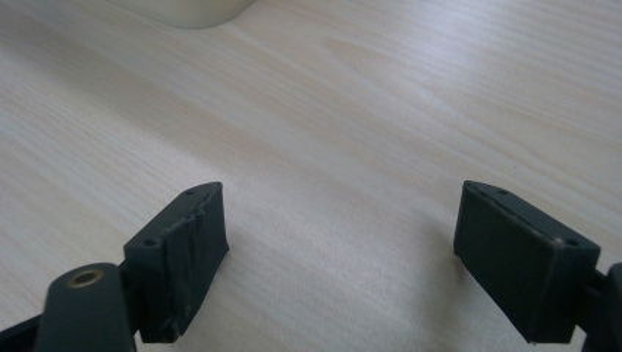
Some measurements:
Input: Estimate the camera's range to the spot at pixel (49, 189). I need it in mm.
Output: 117 mm
Input: Estimate the camera's range to the spot at pixel (477, 68). I need it in mm.
Output: 151 mm
Input: Estimate the camera's range to the spot at pixel (69, 160). I need it in mm.
Output: 123 mm
Input: Estimate the camera's range to the spot at pixel (371, 165). I need it in mm.
Output: 124 mm
Input: Estimate the camera's range to the spot at pixel (429, 159). I need it in mm.
Output: 126 mm
Input: Estimate the camera's range to the spot at pixel (228, 154). I need it in mm.
Output: 125 mm
Input: Give me the depth of the spot at pixel (319, 55). I need it in mm.
Output: 153 mm
